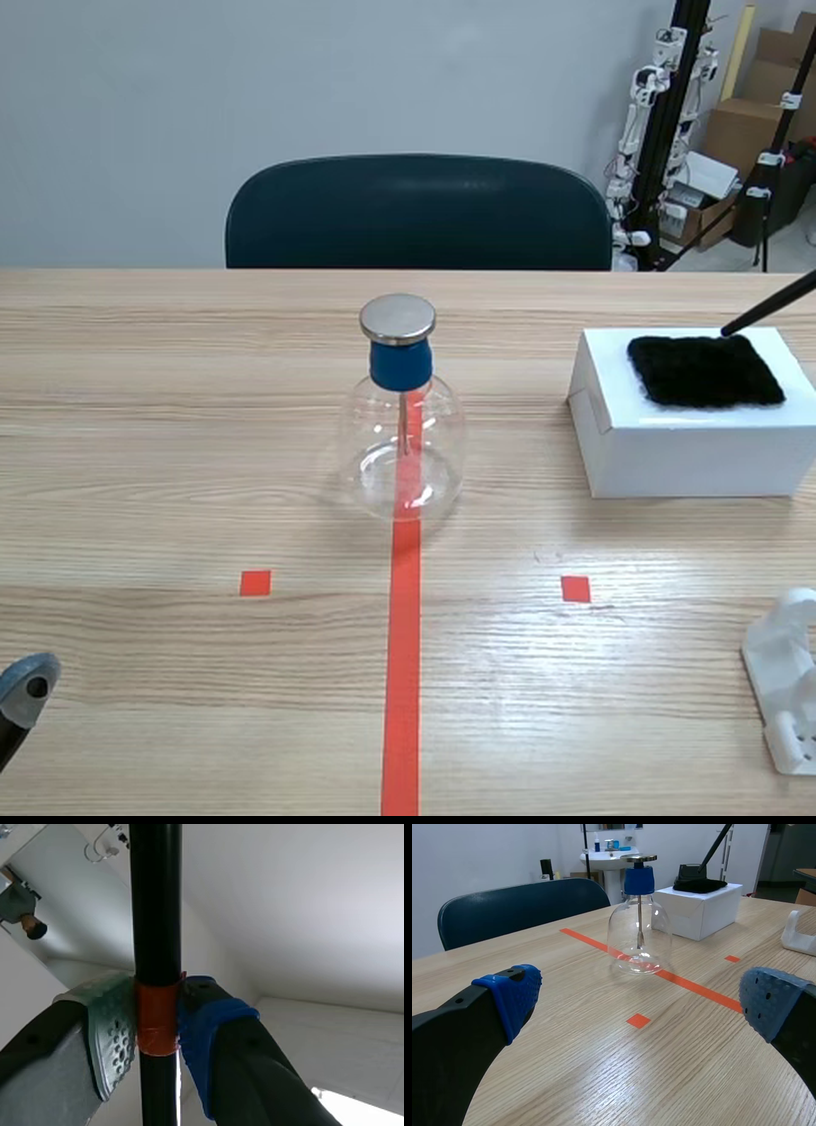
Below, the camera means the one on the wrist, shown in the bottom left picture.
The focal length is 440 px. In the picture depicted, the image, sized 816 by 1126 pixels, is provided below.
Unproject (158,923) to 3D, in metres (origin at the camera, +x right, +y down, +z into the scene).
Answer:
(-0.011, -0.013, 0.112)

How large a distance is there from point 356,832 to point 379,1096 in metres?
1.081

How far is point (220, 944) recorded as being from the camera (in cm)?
274.8

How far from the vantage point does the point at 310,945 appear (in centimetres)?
213.8

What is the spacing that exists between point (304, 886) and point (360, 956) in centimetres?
41.7

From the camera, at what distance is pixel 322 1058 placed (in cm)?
221.6

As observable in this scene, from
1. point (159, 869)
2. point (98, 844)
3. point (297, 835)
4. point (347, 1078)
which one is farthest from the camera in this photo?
point (98, 844)

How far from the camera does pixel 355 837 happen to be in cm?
147.7

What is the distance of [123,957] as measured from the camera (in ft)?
8.128

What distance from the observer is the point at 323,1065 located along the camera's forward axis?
2.170 metres

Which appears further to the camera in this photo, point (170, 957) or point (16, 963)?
point (16, 963)

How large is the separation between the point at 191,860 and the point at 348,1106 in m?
1.363

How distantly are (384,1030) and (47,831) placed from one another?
1897 millimetres

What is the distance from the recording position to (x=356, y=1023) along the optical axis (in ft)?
7.366

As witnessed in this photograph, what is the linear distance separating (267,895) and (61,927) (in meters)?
1.064

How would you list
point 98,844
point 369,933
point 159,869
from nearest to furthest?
point 159,869
point 369,933
point 98,844

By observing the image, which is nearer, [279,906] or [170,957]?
[170,957]

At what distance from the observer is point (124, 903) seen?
2429 millimetres

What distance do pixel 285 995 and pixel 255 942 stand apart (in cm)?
46.9

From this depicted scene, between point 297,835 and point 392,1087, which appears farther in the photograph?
point 392,1087

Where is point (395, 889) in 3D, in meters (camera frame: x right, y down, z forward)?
(0.678, -0.300, 1.543)

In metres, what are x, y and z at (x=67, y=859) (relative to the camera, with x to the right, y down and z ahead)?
(-0.688, -0.590, 2.233)

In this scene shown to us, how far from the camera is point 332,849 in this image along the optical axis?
157.4 centimetres
